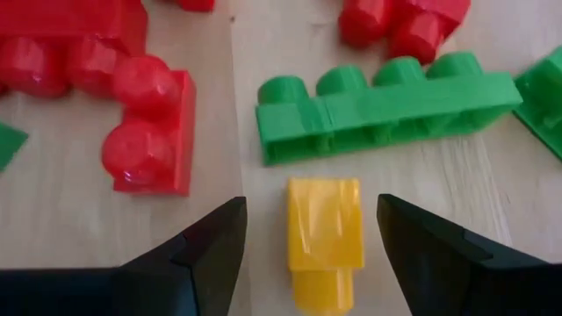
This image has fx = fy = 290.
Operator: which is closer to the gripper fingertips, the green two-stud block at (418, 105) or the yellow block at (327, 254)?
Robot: yellow block
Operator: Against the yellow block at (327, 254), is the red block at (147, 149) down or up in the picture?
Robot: up
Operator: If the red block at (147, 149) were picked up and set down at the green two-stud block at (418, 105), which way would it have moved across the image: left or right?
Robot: right
